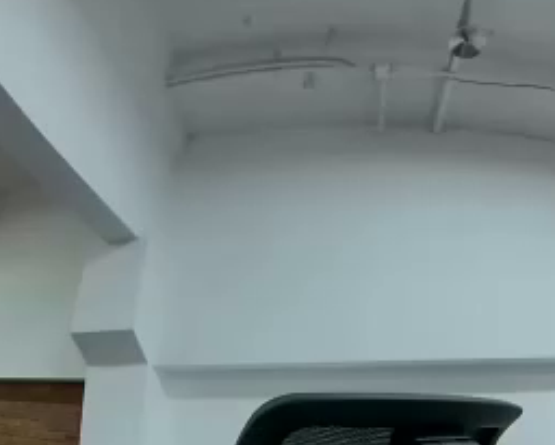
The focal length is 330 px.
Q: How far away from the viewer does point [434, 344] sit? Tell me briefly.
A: Measured from the camera, point [434, 344] is 137.0 centimetres away.
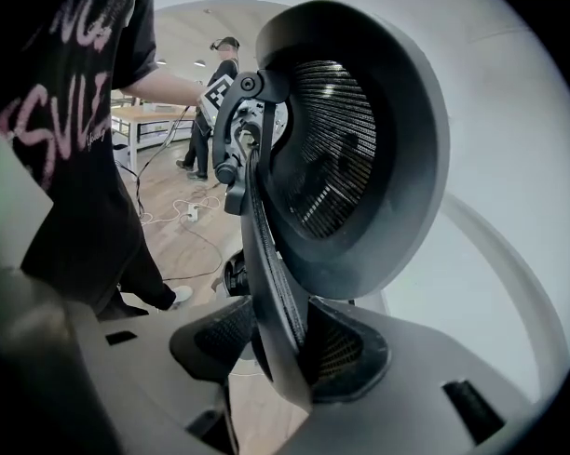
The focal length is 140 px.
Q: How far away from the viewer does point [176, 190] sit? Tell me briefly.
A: Measured from the camera, point [176, 190] is 148.0 centimetres away.
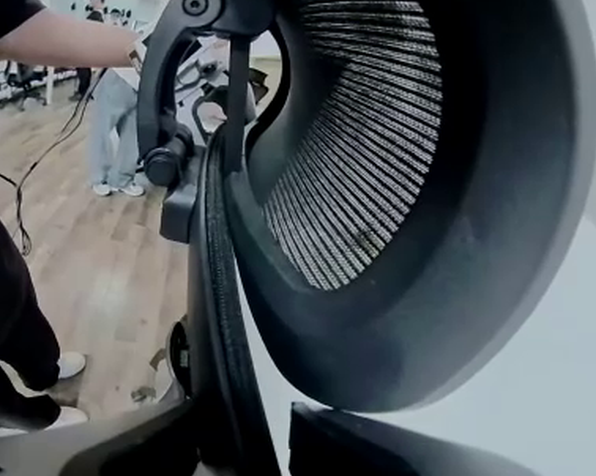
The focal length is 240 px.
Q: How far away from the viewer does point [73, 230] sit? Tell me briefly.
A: Measured from the camera, point [73, 230] is 107.8 centimetres away.
